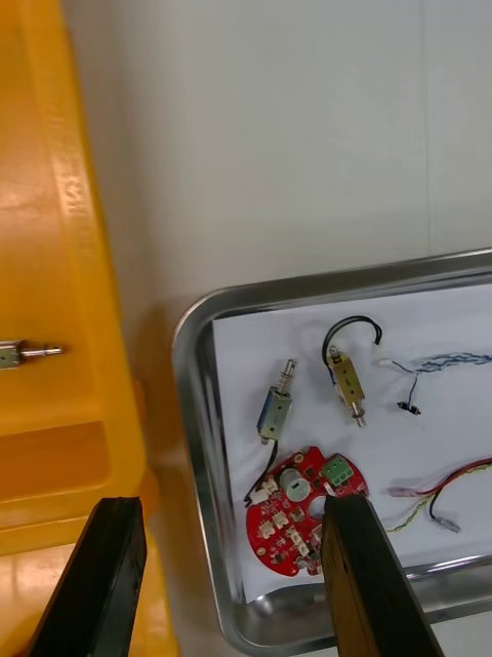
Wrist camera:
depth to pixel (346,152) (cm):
25
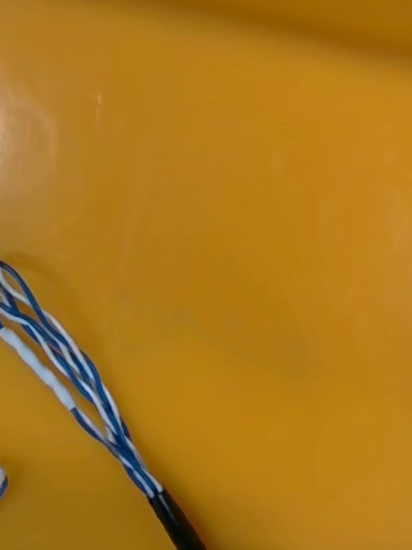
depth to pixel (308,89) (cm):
13
